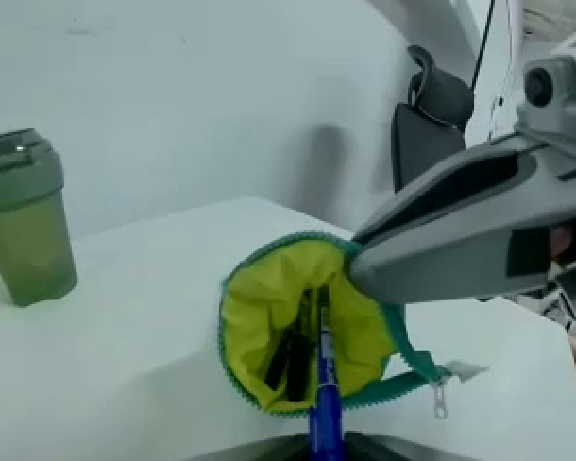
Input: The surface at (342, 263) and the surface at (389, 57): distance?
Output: 1137 millimetres
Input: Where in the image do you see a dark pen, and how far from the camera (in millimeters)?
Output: (297, 367), 131 millimetres
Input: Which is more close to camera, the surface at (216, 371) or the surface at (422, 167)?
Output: The surface at (216, 371)
